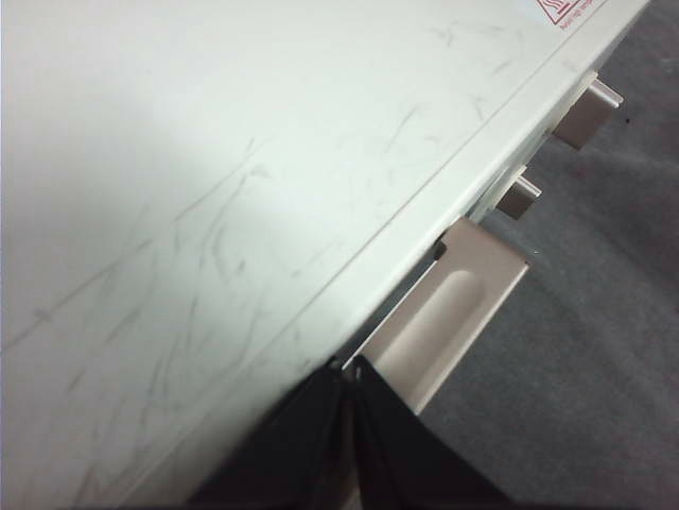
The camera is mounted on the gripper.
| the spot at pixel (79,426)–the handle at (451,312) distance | 0.10 meters |
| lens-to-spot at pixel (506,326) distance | 0.35 meters |
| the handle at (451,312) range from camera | 0.14 meters |
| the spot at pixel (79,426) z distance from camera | 0.10 meters |
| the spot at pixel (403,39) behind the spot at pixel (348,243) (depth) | 0.03 meters |
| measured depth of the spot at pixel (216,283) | 0.12 meters |
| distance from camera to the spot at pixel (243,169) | 0.13 meters |
